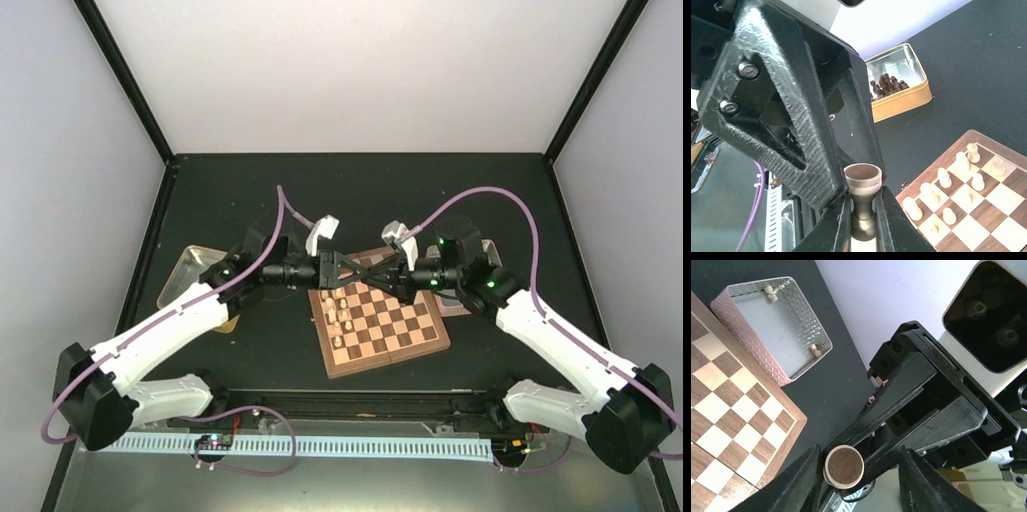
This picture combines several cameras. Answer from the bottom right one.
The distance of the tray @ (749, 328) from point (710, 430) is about 6 inches.
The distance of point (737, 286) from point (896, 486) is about 26 inches.
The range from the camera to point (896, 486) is 26 inches.
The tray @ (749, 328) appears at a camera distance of 12 inches.
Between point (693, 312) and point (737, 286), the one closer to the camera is point (693, 312).
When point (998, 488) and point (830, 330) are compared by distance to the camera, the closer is point (830, 330).
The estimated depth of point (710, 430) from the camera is 10 inches.
